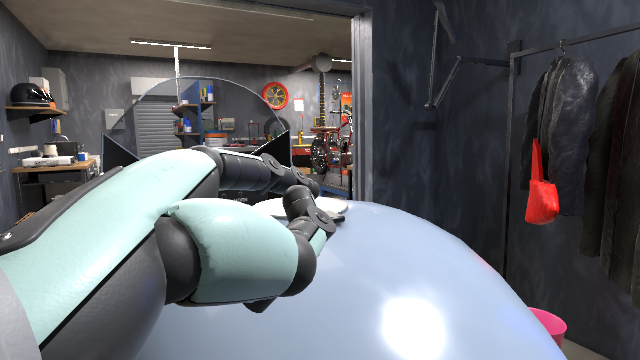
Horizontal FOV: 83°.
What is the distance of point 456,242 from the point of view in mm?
351

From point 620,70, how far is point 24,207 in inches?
203.74

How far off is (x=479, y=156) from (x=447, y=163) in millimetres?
286

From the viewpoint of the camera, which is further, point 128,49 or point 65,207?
point 128,49

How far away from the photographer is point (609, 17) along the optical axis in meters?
1.73

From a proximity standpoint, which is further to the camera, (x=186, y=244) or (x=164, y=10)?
(x=164, y=10)

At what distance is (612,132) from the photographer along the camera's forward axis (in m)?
1.54

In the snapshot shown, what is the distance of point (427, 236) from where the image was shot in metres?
0.33

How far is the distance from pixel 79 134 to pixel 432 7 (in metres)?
6.21

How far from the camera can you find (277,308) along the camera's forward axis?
0.743 feet

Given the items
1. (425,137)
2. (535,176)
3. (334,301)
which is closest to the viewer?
(334,301)

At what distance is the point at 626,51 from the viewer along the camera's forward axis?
1.68 meters

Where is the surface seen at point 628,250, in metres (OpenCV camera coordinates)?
(1.131, 0.258, 1.318)

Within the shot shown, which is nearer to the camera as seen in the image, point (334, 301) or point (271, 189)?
point (271, 189)

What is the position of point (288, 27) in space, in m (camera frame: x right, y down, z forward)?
(-0.435, -2.108, 4.970)

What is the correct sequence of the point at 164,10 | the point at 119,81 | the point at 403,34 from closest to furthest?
the point at 403,34
the point at 164,10
the point at 119,81

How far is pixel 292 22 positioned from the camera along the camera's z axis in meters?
4.75

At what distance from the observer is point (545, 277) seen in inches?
83.07

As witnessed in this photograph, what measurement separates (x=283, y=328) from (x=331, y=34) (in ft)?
18.51

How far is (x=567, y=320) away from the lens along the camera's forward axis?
79.50 inches

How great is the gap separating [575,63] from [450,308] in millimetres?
1570

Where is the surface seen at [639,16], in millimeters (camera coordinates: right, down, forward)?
(1450, -742, 1632)

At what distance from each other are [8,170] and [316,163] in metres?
4.11
